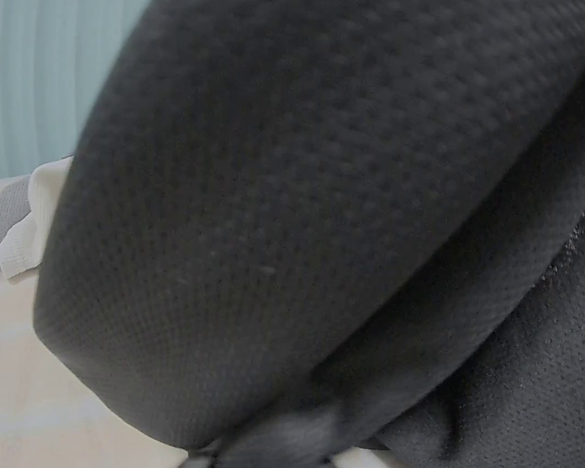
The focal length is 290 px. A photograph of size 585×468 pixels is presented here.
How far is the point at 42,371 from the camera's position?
0.10 m

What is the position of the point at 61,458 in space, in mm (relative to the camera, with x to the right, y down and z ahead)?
(-90, 83, 66)

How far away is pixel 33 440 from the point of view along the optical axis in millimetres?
68

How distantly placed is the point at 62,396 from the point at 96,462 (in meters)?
0.04

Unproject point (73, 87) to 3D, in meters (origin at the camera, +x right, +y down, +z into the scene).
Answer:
(-0.945, -0.735, 1.057)

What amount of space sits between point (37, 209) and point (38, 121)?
4.464 ft

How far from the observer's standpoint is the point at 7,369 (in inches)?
3.74

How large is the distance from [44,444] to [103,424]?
28 millimetres

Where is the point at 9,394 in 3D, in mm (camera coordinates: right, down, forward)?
(-138, 69, 83)

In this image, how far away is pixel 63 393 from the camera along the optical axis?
94 millimetres

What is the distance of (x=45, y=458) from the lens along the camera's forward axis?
0.06 meters

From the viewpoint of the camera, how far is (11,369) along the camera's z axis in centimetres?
9.6

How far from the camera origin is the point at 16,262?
0.17 m

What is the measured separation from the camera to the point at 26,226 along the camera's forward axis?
0.605ft

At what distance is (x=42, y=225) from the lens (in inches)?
7.37

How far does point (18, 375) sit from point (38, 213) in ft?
0.47
